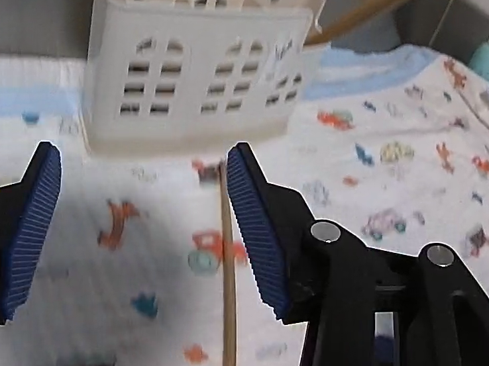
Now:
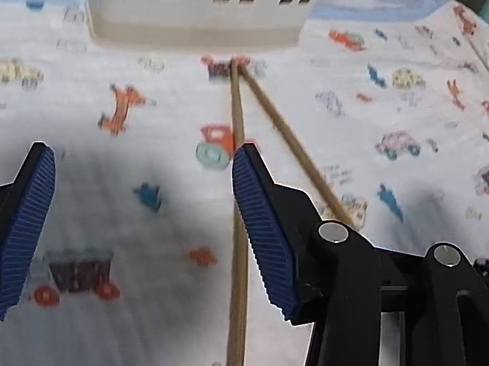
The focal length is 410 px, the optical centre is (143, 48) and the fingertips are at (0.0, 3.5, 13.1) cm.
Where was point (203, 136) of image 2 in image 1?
[195, 243]
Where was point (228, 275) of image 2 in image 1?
out of view
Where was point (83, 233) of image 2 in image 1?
[89, 341]
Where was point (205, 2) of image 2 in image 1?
[193, 114]
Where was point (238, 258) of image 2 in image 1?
[227, 351]
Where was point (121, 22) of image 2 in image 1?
[113, 139]
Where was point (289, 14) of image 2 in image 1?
[276, 111]
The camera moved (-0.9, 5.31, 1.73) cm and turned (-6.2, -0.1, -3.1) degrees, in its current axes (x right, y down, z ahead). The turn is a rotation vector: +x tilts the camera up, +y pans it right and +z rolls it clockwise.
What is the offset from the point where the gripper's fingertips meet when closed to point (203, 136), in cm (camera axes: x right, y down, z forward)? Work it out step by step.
Same point in image 1: (195, 243)
Lens distortion: too large to triangulate
Depth by eye ≈ 25.9 cm
Right of the camera ≈ 3.9 cm
Down from the camera ≈ 5.7 cm
Offset = (right, down, depth) − fingertips = (3.9, 5.7, 25.9) − (0.0, 3.5, 13.1) = (3.9, 2.2, 12.8) cm
Between the fingers? no
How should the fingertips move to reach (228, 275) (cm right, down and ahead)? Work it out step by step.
Same point in image 1: out of view, so can't triangulate
Depth by eye ≈ 18.8 cm
Right of the camera ≈ 4.5 cm
Down from the camera ≈ 11.9 cm
Offset = (right, down, depth) − fingertips = (4.5, 11.9, 18.8) − (0.0, 3.5, 13.1) = (4.5, 8.4, 5.7) cm
Between the fingers? no
